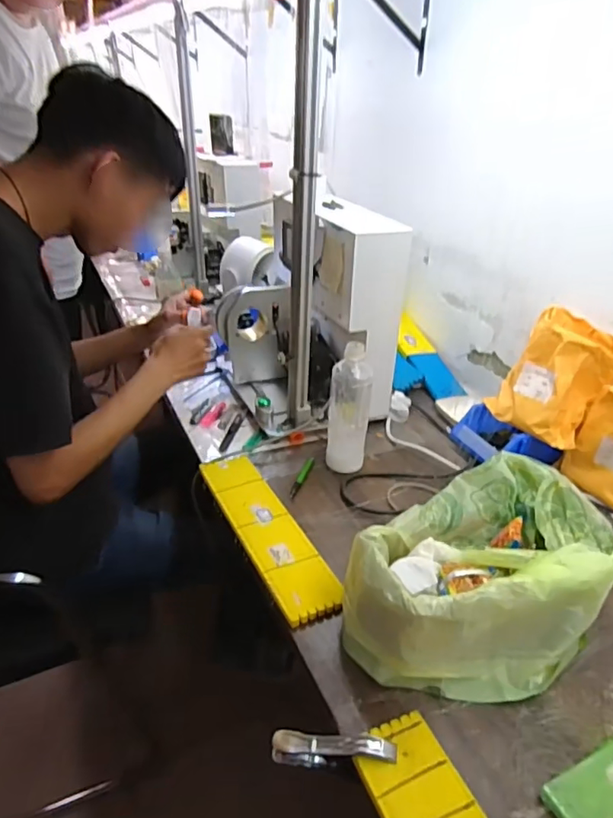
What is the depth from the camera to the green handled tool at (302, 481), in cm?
88.0
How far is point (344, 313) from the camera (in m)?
0.960
